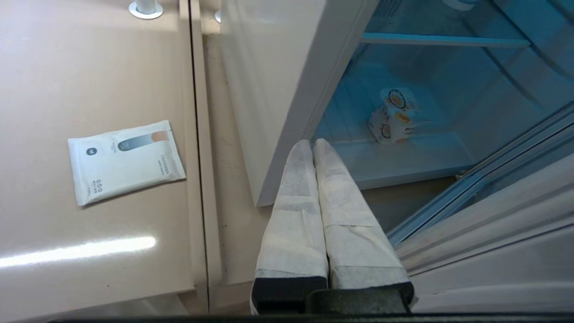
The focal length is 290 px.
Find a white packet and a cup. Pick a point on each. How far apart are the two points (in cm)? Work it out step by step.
White packet: pixel (125, 159), depth ~ 38.7 cm
Cup: pixel (394, 119), depth ~ 38.7 cm
Difference across the image ~ 36.2 cm
Depth difference = 38.7 - 38.7 = 0.0 cm
Distance = sqrt(difference across the image**2 + depth difference**2) = sqrt(36.2**2 + 0.0**2) = 36.2 cm
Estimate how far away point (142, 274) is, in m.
0.33
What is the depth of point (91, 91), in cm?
43.5
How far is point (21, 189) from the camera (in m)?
0.34
